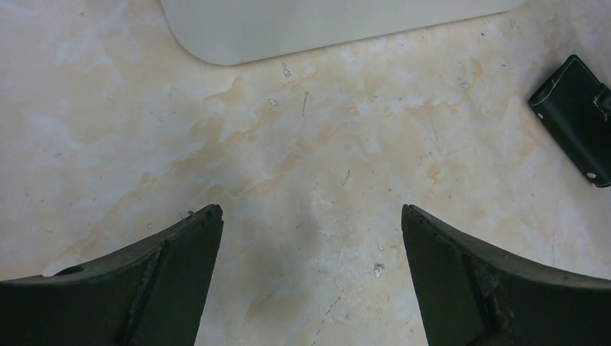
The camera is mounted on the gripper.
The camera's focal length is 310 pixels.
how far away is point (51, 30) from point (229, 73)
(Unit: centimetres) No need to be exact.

9 cm.

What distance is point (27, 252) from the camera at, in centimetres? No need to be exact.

15 cm.

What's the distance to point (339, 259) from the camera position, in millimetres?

196 mm.

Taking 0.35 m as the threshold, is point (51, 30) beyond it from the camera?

No.

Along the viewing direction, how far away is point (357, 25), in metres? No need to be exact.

0.23 m.

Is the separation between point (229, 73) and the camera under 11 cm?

No.

